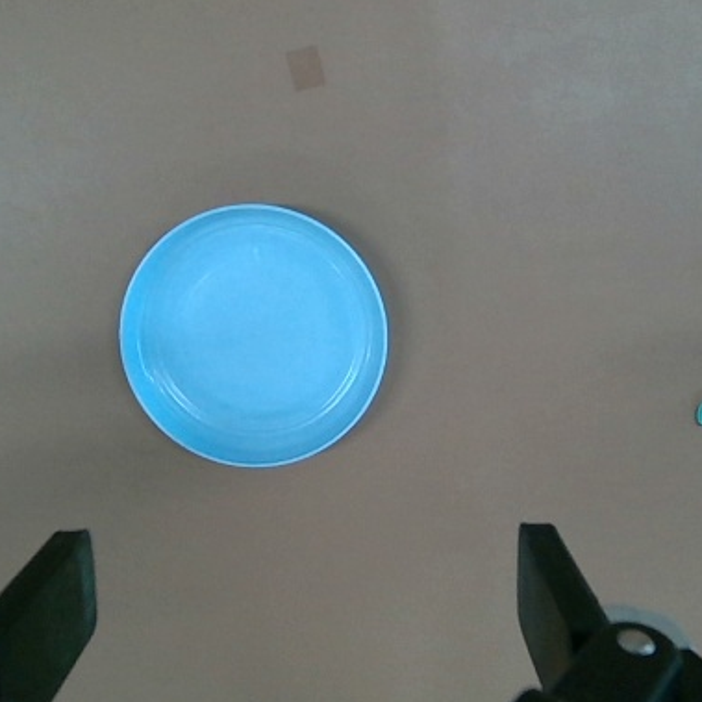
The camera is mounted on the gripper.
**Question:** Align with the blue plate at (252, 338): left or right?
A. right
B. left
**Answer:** B. left

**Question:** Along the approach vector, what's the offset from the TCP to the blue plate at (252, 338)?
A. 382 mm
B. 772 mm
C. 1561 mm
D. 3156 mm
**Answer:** A. 382 mm

